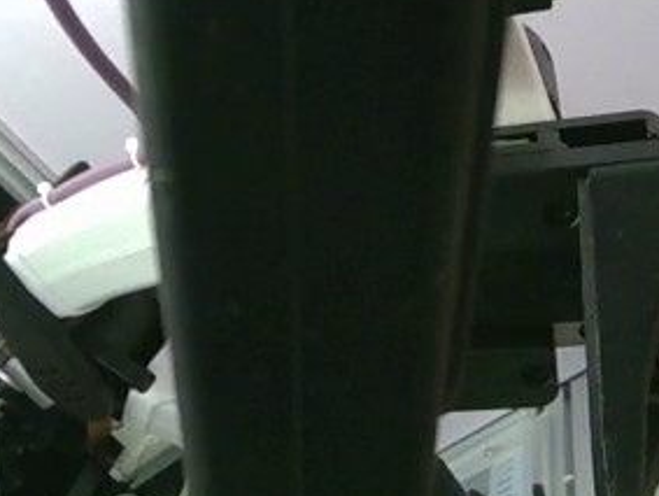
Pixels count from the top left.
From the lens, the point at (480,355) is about twenty-three centimetres away.
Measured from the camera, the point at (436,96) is four centimetres away.
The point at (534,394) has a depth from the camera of twenty-four centimetres.
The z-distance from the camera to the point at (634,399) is sixteen centimetres.
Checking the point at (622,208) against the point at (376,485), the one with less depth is the point at (376,485).
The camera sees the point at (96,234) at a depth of forty-four centimetres.
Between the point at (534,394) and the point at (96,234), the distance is twenty-six centimetres.
